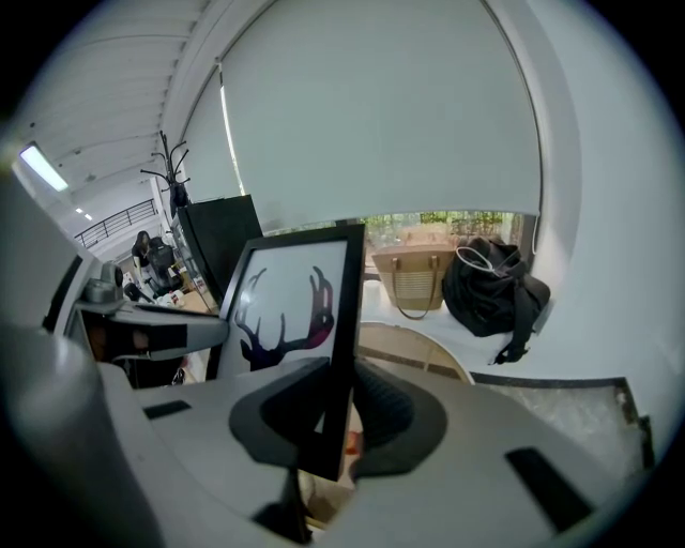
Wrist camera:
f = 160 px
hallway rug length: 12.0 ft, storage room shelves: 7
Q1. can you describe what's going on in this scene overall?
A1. it's a wide fisheye view of a bright indoor space that looks like an office, with the dark gripper fingers in front of a framed picture. behind it there's a window with a big blind pulled most of the way down and a couple of bags on the ledge. off to the left, the room stretches back to a person near an office chair.

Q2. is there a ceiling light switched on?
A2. yes, it's on

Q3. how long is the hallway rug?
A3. 12.0 ft

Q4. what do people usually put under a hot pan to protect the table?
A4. a trivet

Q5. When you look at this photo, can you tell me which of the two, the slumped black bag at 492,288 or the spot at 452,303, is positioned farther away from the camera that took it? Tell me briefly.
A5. I'd go with the spot at 452,303.

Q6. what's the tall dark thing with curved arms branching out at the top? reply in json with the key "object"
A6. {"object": "coat rack"}

